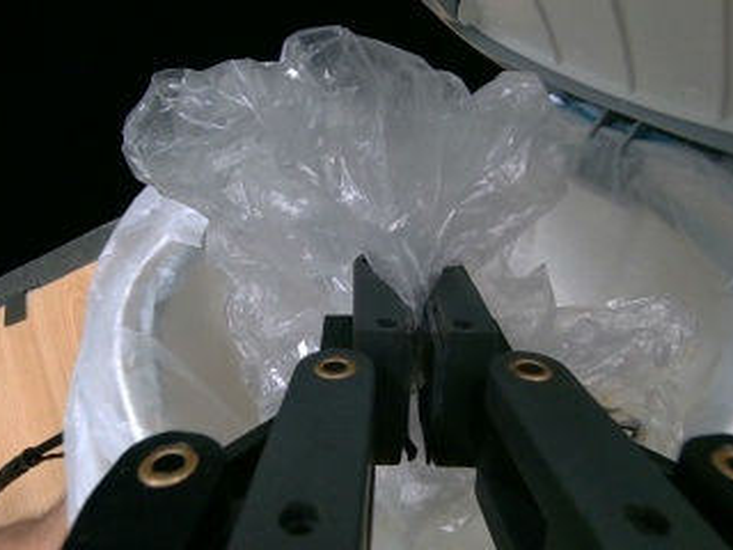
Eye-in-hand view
Point column 509, row 376 sits 7 cm from the camera.
Relative to the camera, point column 21, row 509 sits at a depth of 37 cm.
Measured in 3D, the distance from point column 704, row 200 to point column 484, row 344 is 14 cm.
For point column 598, row 431 versus point column 484, row 344, closer to the camera is point column 598, row 431.
Point column 44, row 301 and point column 21, row 509 sit about 23 cm from each other.
